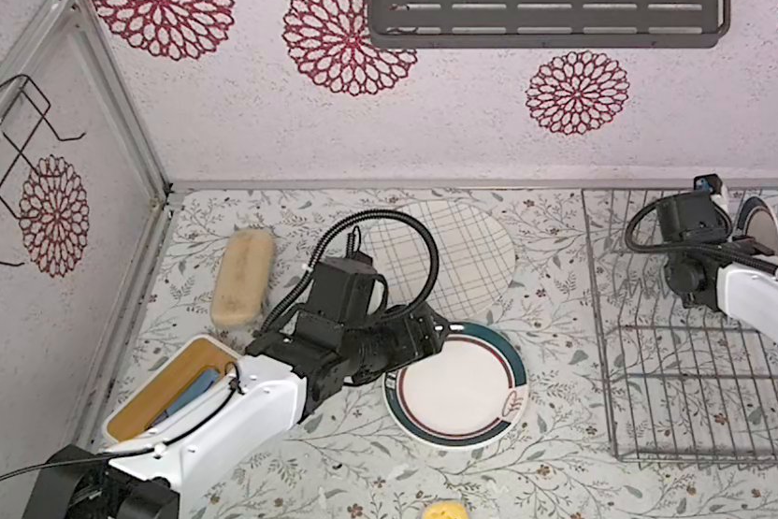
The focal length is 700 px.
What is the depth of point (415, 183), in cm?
127.3
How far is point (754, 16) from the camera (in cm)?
103.5
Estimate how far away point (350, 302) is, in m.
0.70
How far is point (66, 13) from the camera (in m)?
0.94
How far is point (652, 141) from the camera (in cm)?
122.8
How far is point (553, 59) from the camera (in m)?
1.10
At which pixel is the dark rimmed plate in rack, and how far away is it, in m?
(757, 216), 1.050 m
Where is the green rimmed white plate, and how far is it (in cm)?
(449, 422), 93.6 cm
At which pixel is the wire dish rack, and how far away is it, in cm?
(684, 384), 97.8 cm
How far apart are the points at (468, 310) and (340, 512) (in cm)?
34.2
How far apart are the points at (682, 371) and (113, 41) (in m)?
0.97
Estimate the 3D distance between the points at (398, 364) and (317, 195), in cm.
52.4
